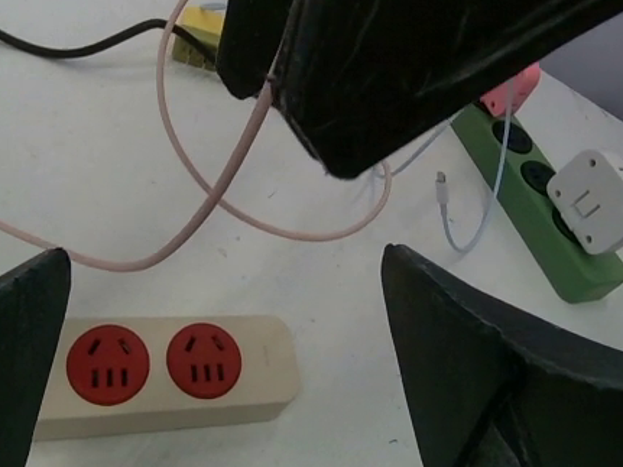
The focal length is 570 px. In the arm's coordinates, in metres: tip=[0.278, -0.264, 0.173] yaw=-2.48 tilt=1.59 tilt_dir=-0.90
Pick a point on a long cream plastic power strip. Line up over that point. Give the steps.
Long cream plastic power strip: at (136, 373)
Spot straight below the gripper: (150, 446)
Error right in the picture ≈ -0.013 m
Error up in the picture ≈ 0.021 m
Picture right, in the arm's axes = (cos(yaw), sin(yaw)) = (cos(-2.48), sin(-2.48)) = (-0.789, -0.614)
Picture up, in the arm's axes = (-sin(yaw), cos(yaw)) = (0.614, -0.789)
Move = error right × picture right + error up × picture up = -0.013 × (-0.789, -0.614) + 0.021 × (0.614, -0.789) = (0.023, -0.009) m
Goal = tip + move = (0.278, -0.264) + (0.023, -0.009) = (0.301, -0.273) m
Distance to move = √(0.023² + (-0.009)²) = 0.025 m
Already lined up (within 0.02 m)? 0.025 ≥ 0.02, so no
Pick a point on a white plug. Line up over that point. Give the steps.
White plug: at (599, 195)
Spot straight below the gripper: (150, 446)
Error right in the picture ≈ 0.281 m
Error up in the picture ≈ 0.164 m
Picture right, in the arm's axes = (cos(yaw), sin(yaw)) = (cos(-2.48), sin(-2.48)) = (-0.789, -0.614)
Picture up, in the arm's axes = (-sin(yaw), cos(yaw)) = (0.614, -0.789)
Move = error right × picture right + error up × picture up = 0.281 × (-0.789, -0.614) + 0.164 × (0.614, -0.789) = (-0.121, -0.302) m
Goal = tip + move = (0.278, -0.264) + (-0.121, -0.302) = (0.157, -0.566) m
Distance to move = √((-0.121)² + (-0.302)²) = 0.325 m
Already lined up (within 0.02 m)? 0.325 ≥ 0.02, so no
